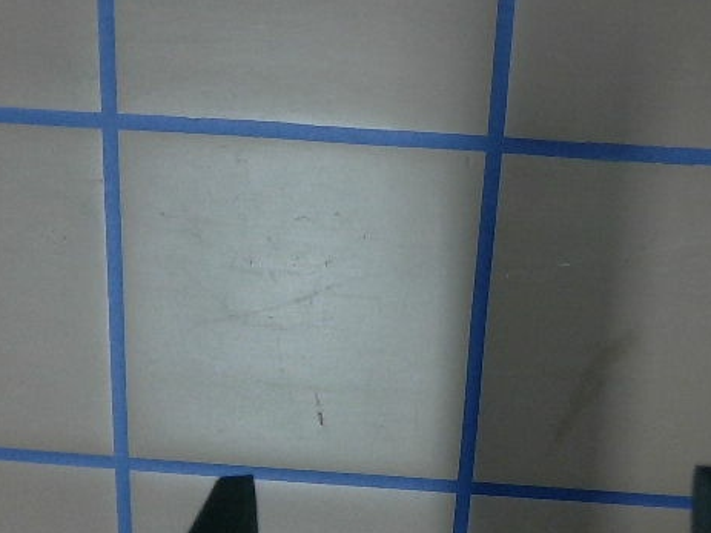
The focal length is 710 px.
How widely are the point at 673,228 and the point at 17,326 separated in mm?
437

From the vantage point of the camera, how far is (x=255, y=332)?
0.484 m

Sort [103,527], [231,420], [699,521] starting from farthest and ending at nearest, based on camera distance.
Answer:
[103,527]
[231,420]
[699,521]

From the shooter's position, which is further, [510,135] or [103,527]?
[103,527]

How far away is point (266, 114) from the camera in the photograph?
442 mm

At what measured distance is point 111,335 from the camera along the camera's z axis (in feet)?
1.627

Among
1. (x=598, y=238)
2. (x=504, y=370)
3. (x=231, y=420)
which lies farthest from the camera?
(x=231, y=420)

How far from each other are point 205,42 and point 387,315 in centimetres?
20.6

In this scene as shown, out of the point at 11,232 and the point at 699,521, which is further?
the point at 11,232

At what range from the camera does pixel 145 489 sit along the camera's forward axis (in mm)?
527

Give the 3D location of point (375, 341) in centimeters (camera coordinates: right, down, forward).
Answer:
(1.4, 5.0, 47.6)

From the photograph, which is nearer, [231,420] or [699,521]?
[699,521]

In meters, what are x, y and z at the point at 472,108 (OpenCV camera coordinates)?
(0.071, -0.097, 0.427)

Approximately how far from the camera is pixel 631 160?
1.391 feet

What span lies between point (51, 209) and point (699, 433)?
0.454 m

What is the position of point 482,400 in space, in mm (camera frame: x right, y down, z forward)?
(86, 90, 479)

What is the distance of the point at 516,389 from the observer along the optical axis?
0.475 metres

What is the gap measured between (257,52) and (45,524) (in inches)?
14.68

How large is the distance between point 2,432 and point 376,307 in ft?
0.921

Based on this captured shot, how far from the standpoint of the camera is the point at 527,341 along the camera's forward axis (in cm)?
46.5

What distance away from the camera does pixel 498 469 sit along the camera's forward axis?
0.493m

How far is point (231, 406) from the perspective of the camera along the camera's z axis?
501mm

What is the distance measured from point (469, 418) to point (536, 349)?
0.220 ft
